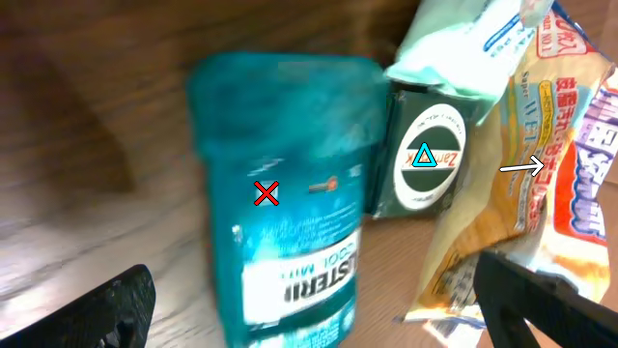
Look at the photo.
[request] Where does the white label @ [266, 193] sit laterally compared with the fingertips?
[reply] left 0.014 meters
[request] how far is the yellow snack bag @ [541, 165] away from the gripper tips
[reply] 0.133 meters
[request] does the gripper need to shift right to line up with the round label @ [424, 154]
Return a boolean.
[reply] true
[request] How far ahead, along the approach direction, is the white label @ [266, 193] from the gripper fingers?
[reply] 0.026 meters
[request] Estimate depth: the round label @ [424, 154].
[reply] 0.161 meters
